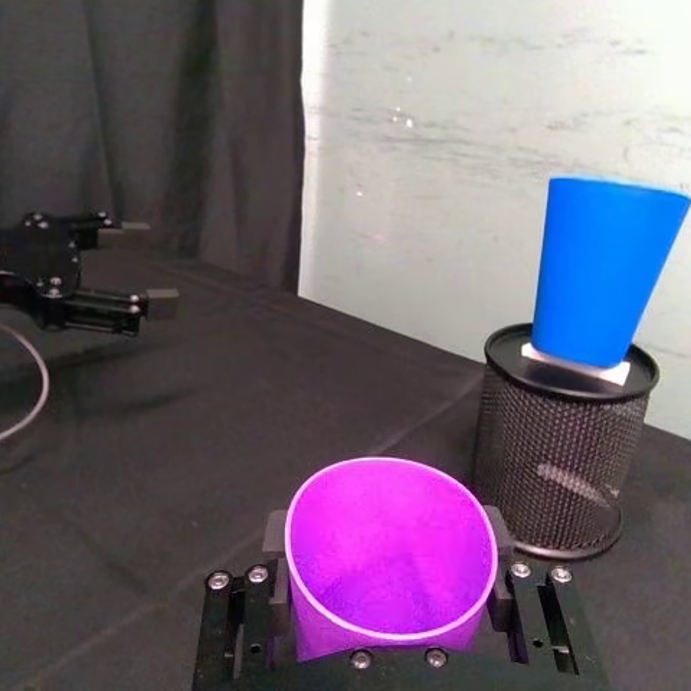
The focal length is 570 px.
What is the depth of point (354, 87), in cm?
85.9
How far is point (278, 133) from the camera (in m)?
0.883
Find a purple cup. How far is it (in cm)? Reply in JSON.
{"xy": [389, 540], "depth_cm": 17.3}
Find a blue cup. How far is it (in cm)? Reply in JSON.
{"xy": [609, 231], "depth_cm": 24.4}
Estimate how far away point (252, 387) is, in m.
0.445
